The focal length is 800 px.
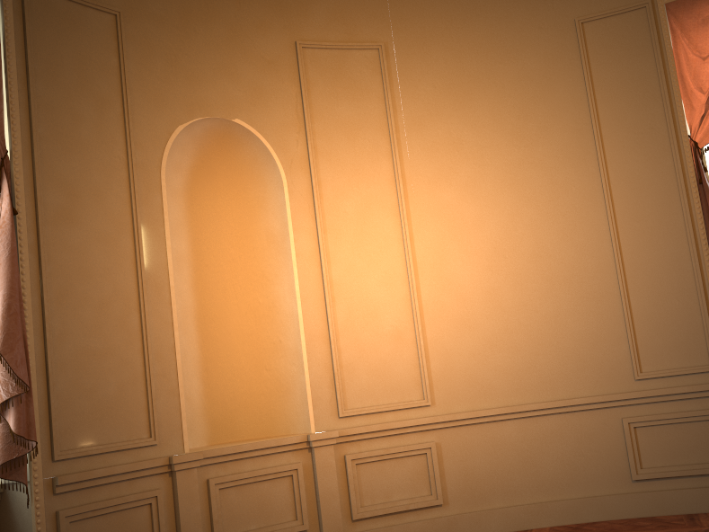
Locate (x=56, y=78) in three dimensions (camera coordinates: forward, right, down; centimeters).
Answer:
(481, -178, -112)

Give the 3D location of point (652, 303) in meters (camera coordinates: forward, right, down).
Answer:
(5.82, 2.19, 0.27)

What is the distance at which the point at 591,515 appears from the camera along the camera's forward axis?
5712mm

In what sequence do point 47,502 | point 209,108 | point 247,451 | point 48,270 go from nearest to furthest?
point 47,502 → point 48,270 → point 247,451 → point 209,108

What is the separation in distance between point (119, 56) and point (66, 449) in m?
2.50

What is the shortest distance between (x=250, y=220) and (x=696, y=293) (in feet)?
10.8

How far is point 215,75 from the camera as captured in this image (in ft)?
18.6

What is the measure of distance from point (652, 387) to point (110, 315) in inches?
150

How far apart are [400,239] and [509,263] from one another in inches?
33.5

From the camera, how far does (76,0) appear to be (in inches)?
198

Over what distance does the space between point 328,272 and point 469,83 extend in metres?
1.91

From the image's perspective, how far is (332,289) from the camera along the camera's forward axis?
5.78 metres

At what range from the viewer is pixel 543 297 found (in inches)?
236

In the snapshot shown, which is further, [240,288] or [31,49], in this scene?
[240,288]

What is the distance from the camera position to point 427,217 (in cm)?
608

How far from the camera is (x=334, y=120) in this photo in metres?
6.04

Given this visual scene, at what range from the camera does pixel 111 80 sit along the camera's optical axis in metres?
5.13

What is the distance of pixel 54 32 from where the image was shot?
4.86 metres

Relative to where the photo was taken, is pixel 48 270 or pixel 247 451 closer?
pixel 48 270

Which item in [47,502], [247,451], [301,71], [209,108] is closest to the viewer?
[47,502]

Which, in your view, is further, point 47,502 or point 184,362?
point 184,362

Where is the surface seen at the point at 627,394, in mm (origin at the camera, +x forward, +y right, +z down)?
(5759, 1988, 939)

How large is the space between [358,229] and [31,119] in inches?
93.3
